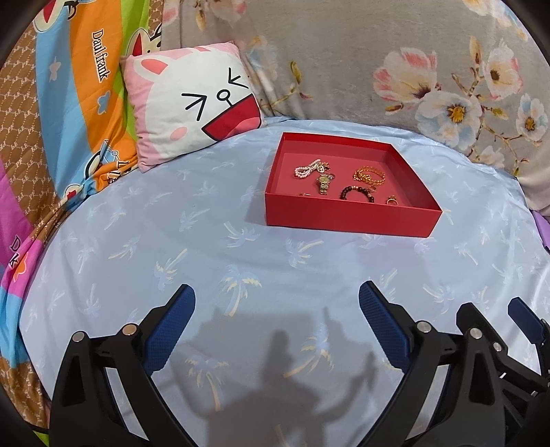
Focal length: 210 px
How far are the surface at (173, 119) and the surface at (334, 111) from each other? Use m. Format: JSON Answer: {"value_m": 0.438}
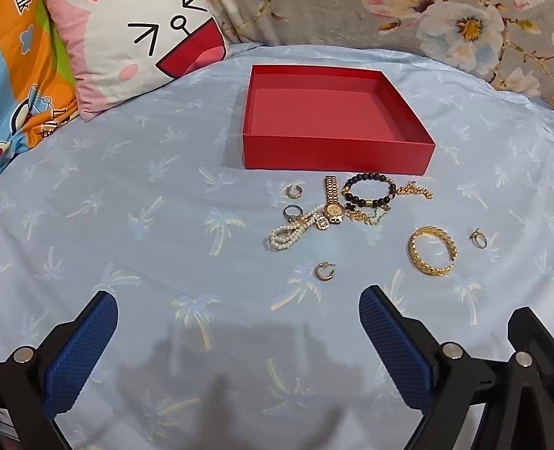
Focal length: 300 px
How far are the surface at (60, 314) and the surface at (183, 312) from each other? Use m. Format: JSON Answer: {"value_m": 0.125}
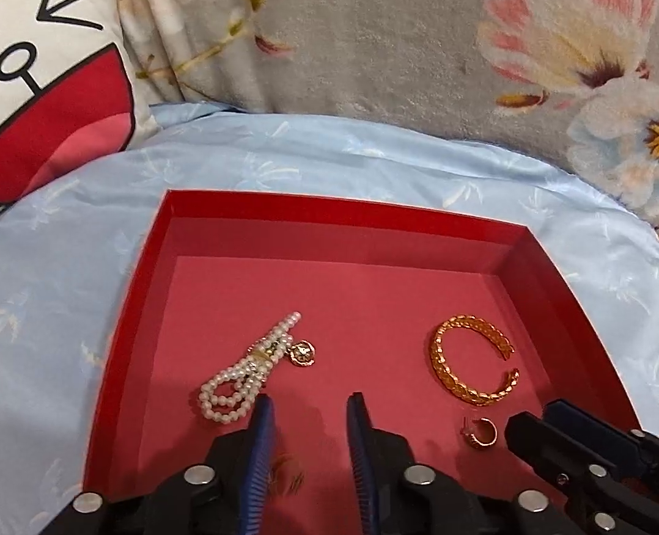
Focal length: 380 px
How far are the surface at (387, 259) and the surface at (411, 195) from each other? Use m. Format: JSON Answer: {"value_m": 0.083}
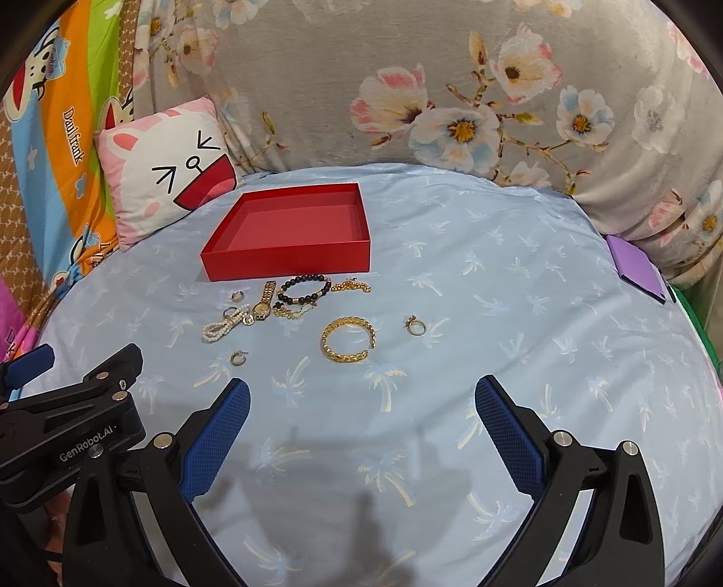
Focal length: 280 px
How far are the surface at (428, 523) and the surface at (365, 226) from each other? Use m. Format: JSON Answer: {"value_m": 0.373}
